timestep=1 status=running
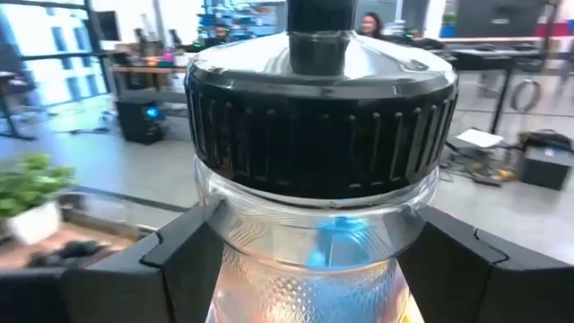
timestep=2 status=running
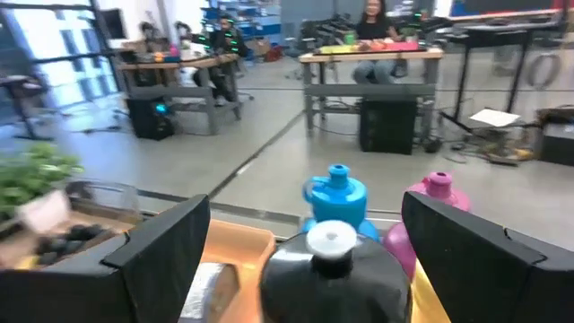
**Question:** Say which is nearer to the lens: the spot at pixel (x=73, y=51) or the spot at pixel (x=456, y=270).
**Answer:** the spot at pixel (x=456, y=270)

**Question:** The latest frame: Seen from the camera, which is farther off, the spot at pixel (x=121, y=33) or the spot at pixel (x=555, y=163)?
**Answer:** the spot at pixel (x=121, y=33)

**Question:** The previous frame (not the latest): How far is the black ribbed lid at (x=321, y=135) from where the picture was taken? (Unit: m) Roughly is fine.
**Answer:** Estimated at 0.05 m.

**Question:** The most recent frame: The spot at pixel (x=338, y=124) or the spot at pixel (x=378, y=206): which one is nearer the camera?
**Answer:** The spot at pixel (x=378, y=206) is closer to the camera.

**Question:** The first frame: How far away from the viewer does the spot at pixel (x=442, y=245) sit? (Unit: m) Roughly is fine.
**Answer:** About 0.07 m.

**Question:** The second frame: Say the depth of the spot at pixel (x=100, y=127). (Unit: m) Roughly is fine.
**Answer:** 3.96 m.

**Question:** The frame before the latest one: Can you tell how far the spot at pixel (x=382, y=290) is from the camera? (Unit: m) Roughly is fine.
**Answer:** Estimated at 0.08 m.

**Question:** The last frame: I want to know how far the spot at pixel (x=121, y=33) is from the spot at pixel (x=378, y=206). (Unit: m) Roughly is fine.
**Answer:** Roughly 4.03 m in a straight line.

